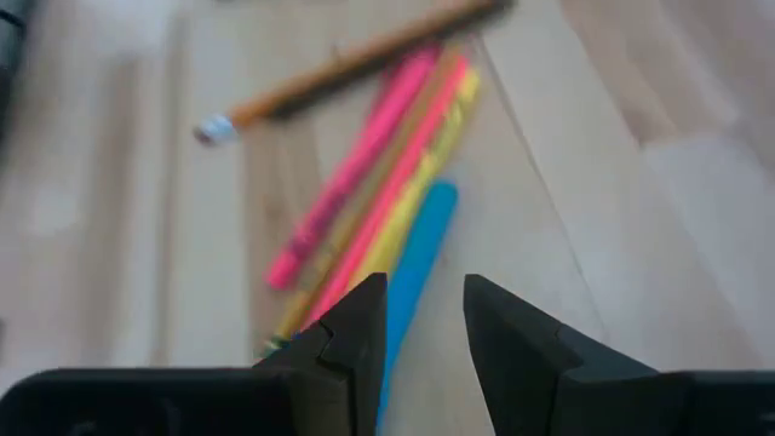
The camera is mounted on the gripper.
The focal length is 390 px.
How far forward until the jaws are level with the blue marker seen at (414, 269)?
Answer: Something like 0.035 metres.
